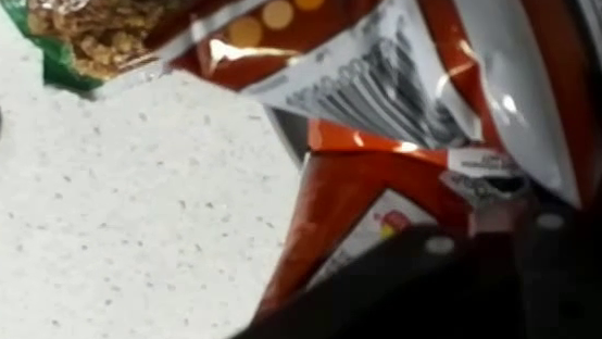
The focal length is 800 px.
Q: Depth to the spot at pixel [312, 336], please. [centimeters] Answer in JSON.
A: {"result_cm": 10.3}
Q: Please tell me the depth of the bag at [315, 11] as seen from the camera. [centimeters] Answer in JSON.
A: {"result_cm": 14.1}
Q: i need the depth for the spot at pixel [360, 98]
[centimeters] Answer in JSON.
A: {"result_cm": 14.4}
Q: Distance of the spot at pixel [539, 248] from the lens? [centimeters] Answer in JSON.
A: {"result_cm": 11.7}
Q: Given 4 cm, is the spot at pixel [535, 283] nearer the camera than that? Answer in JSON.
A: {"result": false}
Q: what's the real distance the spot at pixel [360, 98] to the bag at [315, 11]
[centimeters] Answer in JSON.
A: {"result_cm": 1.8}
